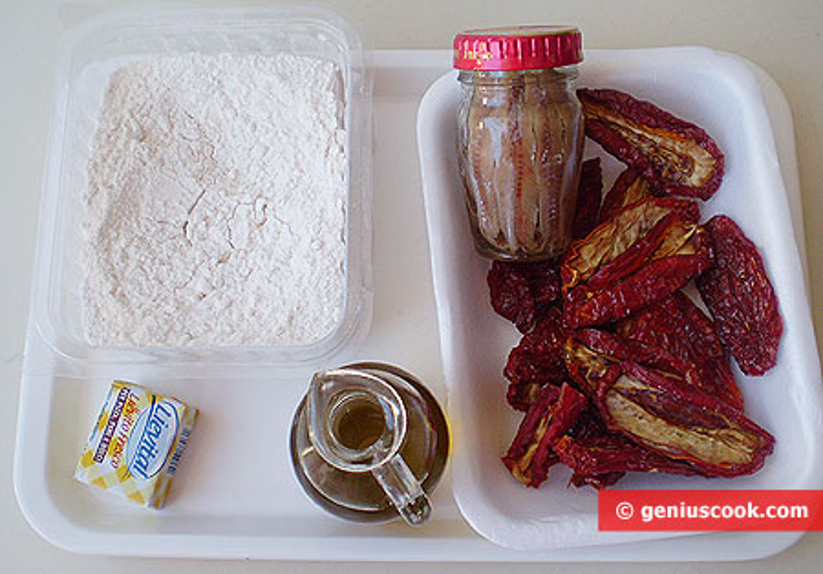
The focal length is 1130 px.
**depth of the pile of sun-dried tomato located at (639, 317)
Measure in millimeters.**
About 449 mm

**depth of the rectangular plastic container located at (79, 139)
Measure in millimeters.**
About 470 mm

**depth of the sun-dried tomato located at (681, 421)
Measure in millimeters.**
About 424 mm

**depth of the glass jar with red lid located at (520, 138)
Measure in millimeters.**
About 429 mm

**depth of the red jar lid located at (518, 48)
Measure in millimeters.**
About 409 mm

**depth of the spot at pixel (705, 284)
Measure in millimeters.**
About 458 mm

